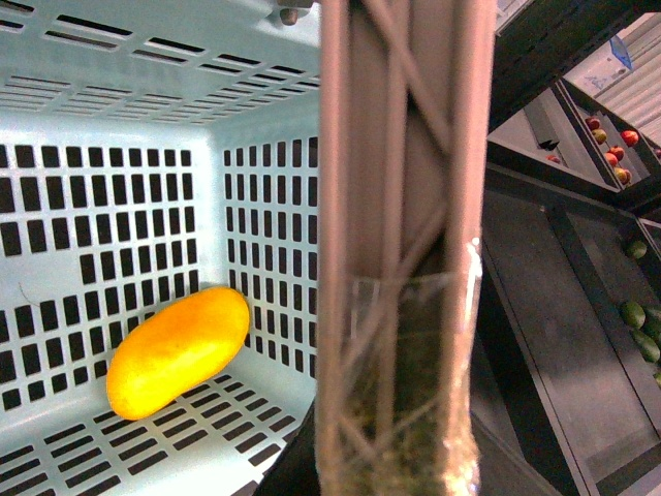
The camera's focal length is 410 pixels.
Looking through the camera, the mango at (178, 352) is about 28 cm away.
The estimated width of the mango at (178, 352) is 6 cm.
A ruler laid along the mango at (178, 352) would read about 11 cm.
